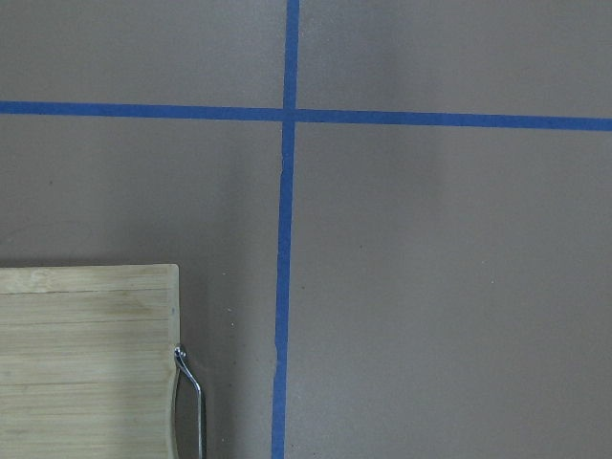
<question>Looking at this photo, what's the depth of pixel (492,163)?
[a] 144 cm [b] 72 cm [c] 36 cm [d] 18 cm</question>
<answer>c</answer>
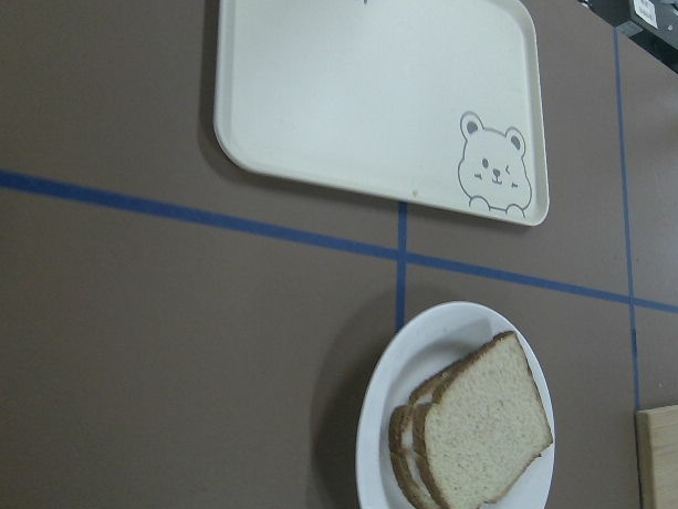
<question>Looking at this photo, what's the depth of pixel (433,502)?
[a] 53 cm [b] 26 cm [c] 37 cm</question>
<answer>c</answer>
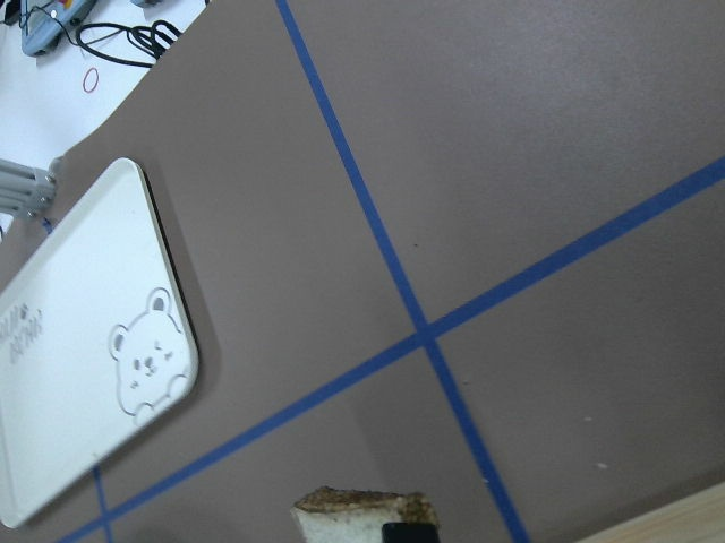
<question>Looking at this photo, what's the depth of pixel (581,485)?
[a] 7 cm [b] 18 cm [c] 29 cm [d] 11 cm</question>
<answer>c</answer>
